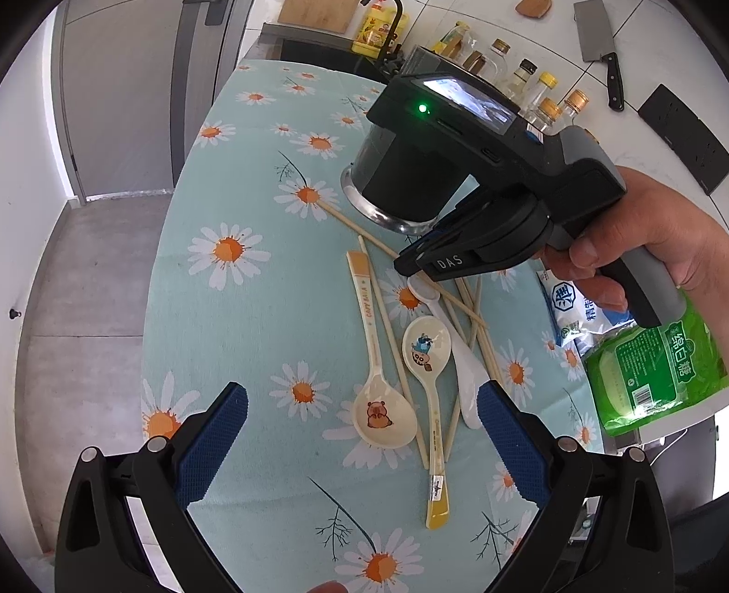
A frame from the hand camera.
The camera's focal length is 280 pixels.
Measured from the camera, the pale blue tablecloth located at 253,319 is 18 centimetres away.
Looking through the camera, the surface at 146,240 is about 102 centimetres away.
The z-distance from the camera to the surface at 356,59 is 77 centimetres.
